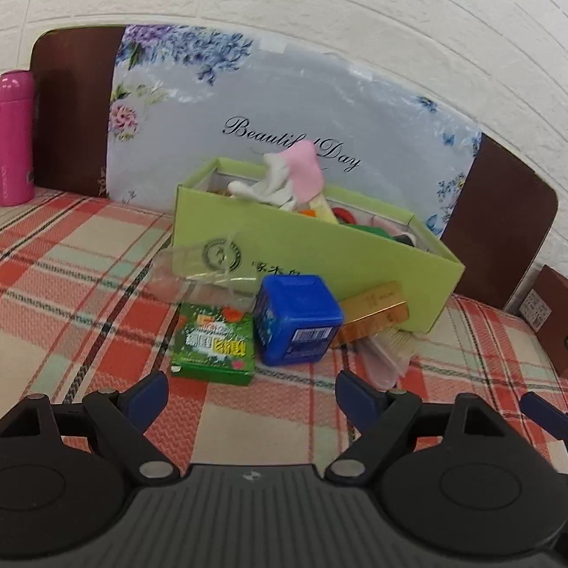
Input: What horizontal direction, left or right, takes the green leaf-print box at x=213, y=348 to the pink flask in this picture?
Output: left
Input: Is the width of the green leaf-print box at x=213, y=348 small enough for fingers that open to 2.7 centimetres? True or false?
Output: false
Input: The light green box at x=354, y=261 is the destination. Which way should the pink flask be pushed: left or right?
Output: right
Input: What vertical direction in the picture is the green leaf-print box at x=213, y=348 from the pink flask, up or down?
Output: down
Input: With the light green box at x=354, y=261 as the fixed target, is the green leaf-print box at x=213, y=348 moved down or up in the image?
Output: up
